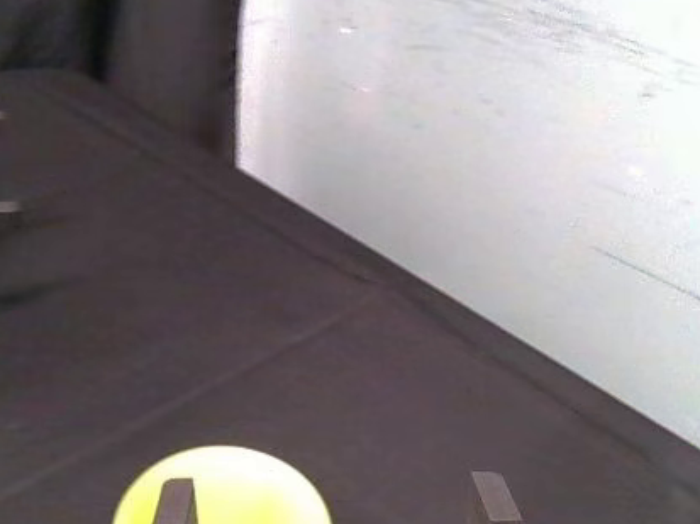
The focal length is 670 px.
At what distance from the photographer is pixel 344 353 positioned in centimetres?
43.2

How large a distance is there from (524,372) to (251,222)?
0.816 feet

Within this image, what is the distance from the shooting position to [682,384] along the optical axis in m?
0.671

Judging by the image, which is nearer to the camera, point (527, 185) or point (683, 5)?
point (683, 5)

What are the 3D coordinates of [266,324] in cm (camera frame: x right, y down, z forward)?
(-5.6, 4.2, 44.6)

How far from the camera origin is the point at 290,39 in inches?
36.60

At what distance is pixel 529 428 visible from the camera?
399 mm

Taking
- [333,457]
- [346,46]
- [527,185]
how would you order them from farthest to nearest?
[346,46]
[527,185]
[333,457]

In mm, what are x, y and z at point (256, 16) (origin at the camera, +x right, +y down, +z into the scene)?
(-135, -352, 963)

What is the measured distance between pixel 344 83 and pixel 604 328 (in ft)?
1.434

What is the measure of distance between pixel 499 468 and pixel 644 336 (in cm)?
38.1

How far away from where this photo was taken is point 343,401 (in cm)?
39.5

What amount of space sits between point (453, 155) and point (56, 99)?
455 millimetres

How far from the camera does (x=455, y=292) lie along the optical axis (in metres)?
0.849

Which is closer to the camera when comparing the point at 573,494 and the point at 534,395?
the point at 573,494

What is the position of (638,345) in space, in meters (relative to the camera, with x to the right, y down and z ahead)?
(0.288, 0.084, 0.693)

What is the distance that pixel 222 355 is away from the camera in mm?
415

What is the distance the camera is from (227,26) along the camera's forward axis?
0.846 m

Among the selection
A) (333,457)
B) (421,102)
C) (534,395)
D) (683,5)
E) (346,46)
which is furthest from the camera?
(346,46)

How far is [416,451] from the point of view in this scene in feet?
1.212

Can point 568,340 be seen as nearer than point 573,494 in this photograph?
No

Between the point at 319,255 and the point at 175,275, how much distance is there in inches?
4.53

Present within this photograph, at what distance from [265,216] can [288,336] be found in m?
0.161
